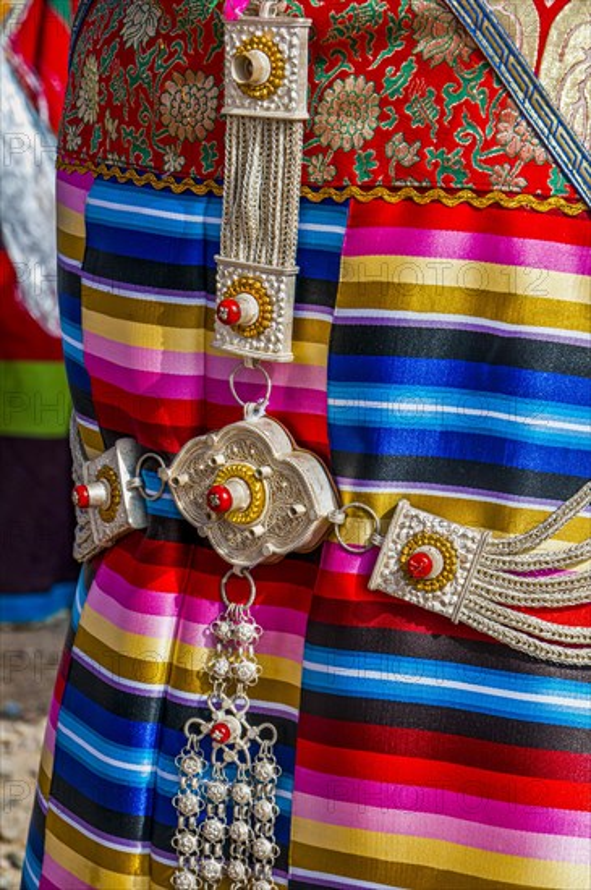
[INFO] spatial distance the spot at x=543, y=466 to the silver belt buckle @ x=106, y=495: 0.28 m
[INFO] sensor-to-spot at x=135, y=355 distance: 1.29 m
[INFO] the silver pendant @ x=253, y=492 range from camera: 1.24 m
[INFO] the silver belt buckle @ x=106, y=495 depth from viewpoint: 1.34 m
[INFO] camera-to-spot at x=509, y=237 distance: 1.18 m
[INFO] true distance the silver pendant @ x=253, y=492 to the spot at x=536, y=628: 0.17 m
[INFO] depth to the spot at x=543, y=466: 1.20 m
